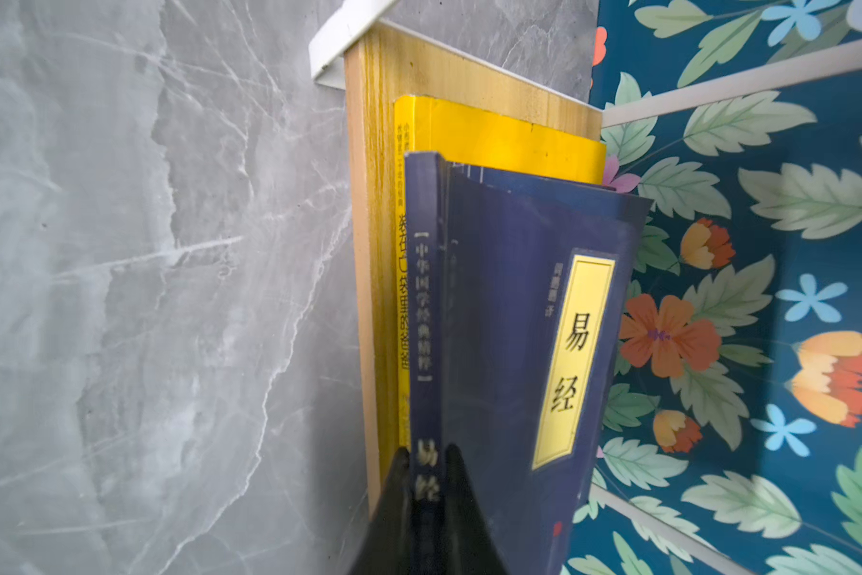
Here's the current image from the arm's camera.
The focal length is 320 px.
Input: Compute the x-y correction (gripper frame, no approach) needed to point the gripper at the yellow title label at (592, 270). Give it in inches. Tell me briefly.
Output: Shift 3.0 inches right and 1.0 inches up.
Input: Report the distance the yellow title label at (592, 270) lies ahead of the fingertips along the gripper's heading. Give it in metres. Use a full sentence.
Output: The approach-axis offset between the TCP and the yellow title label at (592, 270) is 0.066 metres.
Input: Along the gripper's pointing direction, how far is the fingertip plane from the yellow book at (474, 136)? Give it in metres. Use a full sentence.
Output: The remaining forward travel before the fingers are even with the yellow book at (474, 136) is 0.077 metres.
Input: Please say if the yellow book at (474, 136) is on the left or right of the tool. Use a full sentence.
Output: To grasp the yellow book at (474, 136), the jaws have to slide right.
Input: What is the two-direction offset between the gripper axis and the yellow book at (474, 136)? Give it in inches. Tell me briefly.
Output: The gripper should go 0.9 inches right and 3.0 inches up.
